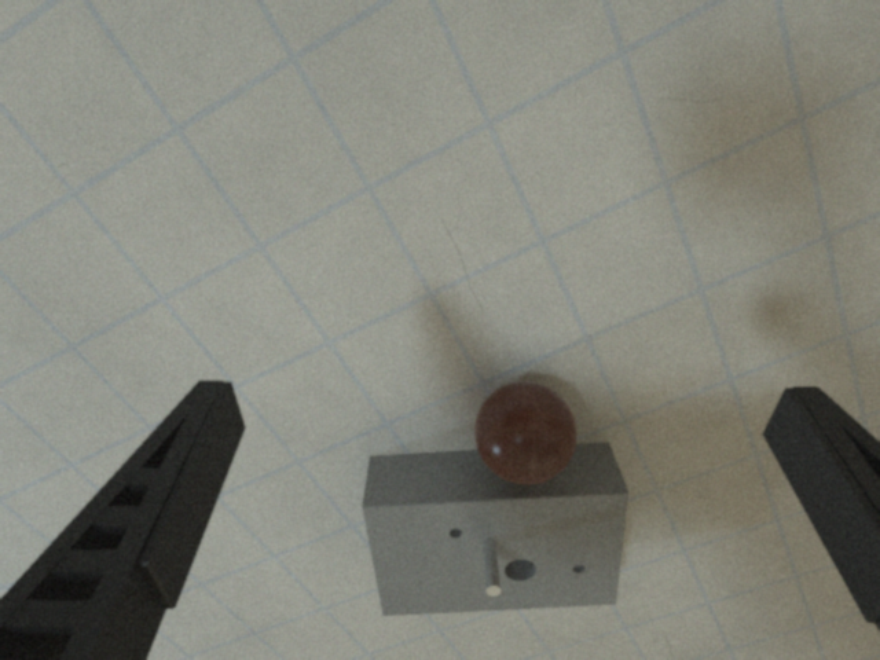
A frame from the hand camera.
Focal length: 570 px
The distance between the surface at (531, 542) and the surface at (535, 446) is 58 mm.
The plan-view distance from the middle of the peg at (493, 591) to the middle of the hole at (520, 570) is 22 mm.
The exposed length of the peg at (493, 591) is 23 mm.
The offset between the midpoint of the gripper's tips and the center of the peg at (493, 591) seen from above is 124 mm.
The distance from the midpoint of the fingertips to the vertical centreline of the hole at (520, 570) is 143 mm.
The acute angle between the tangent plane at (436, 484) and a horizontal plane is 90°.
